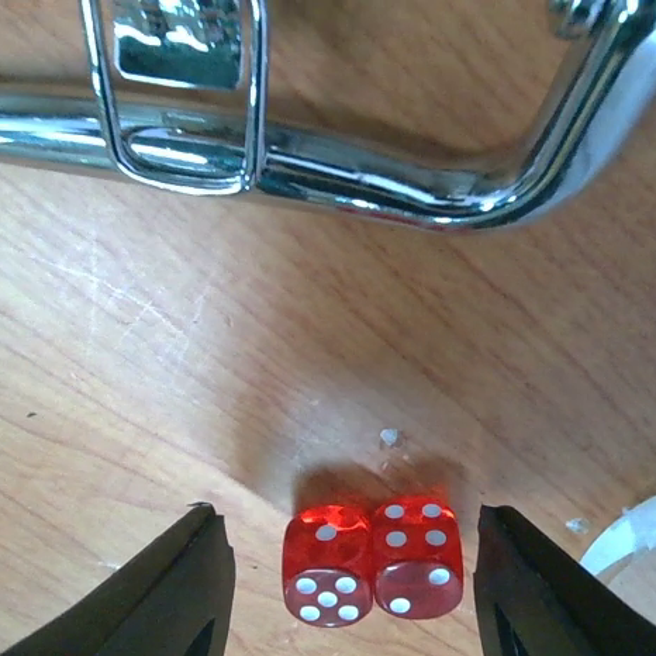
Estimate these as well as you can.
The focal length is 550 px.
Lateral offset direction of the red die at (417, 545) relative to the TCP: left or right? For alignment with the red die at (417, 545), the direction of travel is right.
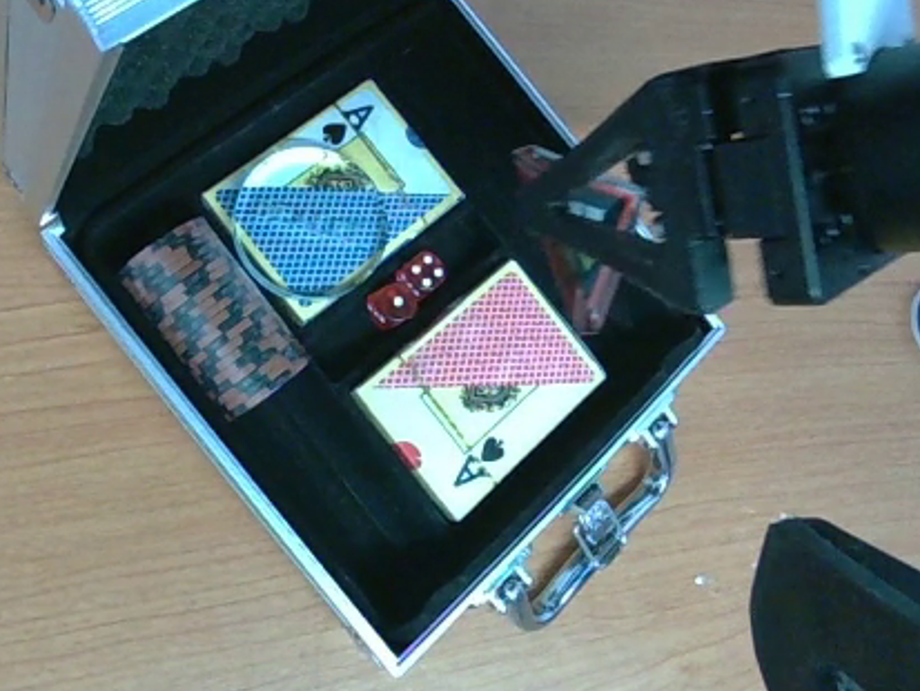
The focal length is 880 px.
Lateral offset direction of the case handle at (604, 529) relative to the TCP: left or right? For alignment with the case handle at (604, 529), the direction of travel is right.
